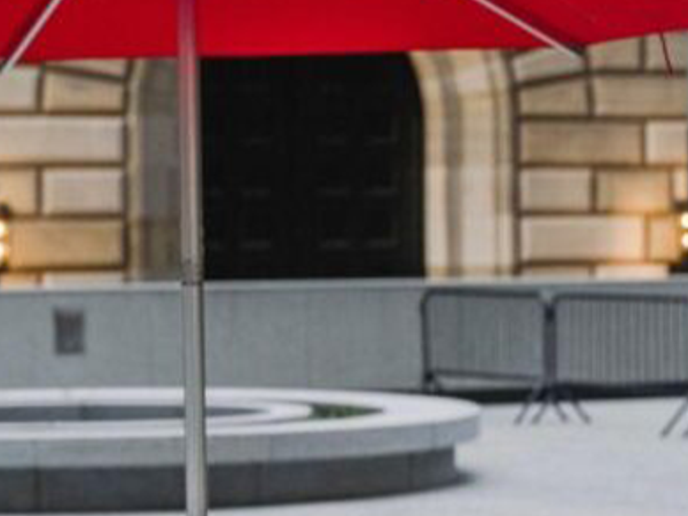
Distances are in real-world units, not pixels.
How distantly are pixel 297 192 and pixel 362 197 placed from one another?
72 centimetres

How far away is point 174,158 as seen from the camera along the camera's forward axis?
31510mm

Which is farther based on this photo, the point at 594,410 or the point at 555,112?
the point at 555,112

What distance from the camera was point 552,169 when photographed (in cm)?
3218

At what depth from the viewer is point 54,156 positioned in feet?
99.4

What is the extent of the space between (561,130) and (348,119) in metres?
2.21

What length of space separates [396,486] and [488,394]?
9111 mm

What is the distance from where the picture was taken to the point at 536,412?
27.0 meters

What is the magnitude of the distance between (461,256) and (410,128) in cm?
154

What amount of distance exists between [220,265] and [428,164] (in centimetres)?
239

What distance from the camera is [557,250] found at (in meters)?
32.1

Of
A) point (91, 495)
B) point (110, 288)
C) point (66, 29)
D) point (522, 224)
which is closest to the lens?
point (66, 29)

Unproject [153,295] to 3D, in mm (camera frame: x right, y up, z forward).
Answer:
(-1576, -308, 26241)

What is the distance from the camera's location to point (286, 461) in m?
18.3

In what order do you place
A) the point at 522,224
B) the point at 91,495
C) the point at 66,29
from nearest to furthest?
1. the point at 66,29
2. the point at 91,495
3. the point at 522,224

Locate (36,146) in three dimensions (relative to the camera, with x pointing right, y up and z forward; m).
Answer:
(-2.93, 1.06, 30.23)

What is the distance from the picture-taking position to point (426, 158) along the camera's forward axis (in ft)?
107

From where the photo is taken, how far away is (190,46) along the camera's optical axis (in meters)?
6.73

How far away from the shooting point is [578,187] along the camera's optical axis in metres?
32.3

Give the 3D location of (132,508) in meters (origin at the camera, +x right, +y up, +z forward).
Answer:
(-1.20, -1.41, 17.92)

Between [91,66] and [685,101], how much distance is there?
21.1 feet

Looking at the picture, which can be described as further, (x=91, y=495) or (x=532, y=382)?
(x=532, y=382)

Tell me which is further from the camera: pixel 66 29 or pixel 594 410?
pixel 594 410
